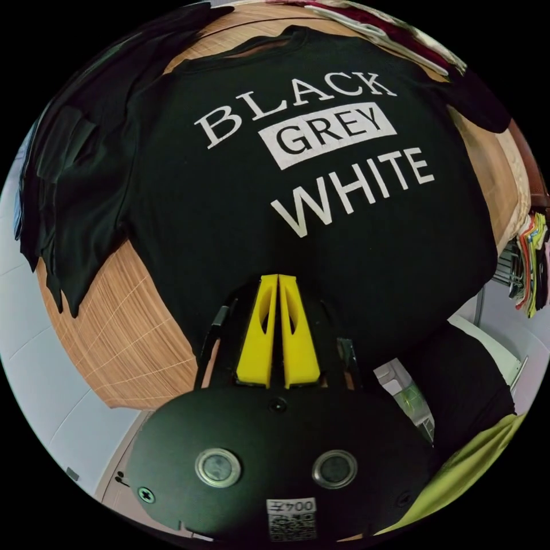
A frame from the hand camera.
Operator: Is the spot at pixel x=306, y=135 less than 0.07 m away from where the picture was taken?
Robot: No.
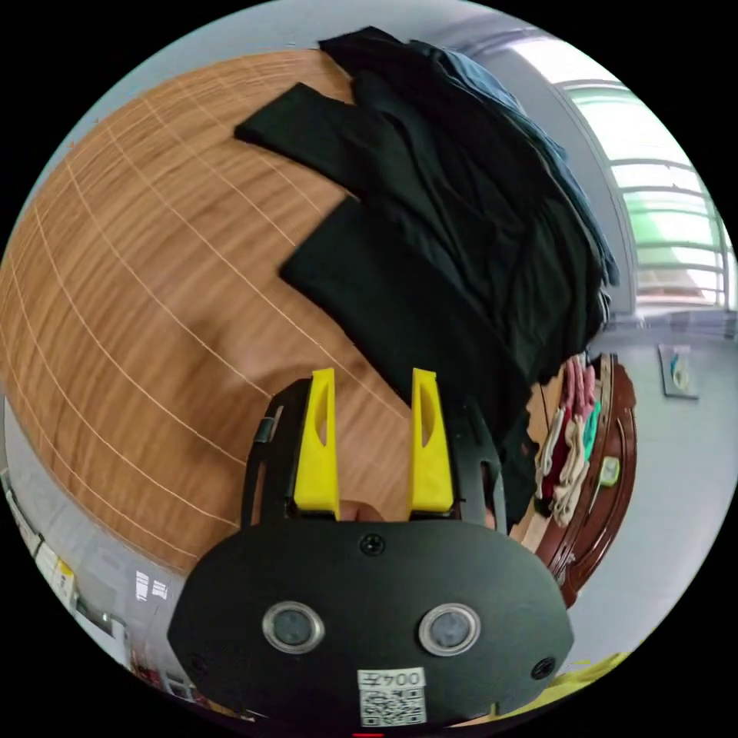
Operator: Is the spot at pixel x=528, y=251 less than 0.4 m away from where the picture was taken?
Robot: Yes.
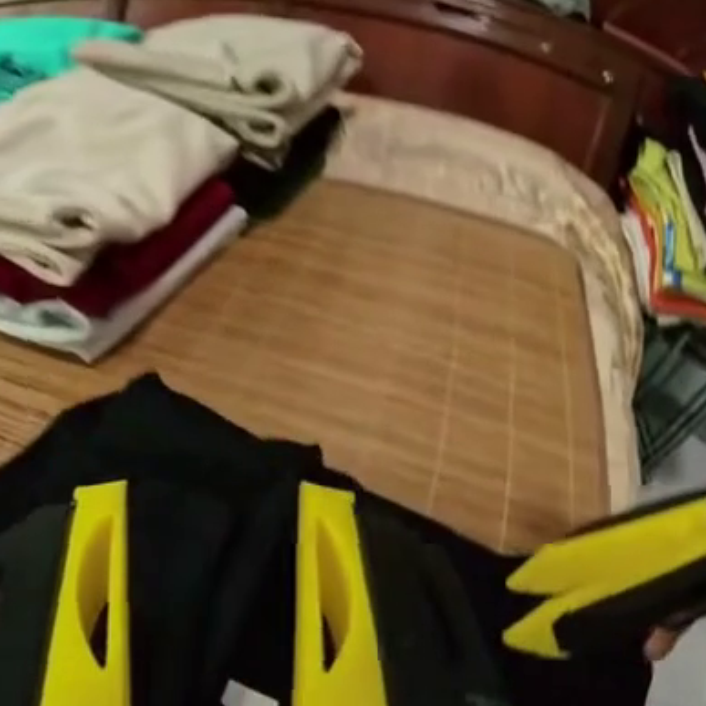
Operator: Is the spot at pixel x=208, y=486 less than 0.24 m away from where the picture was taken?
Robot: No.
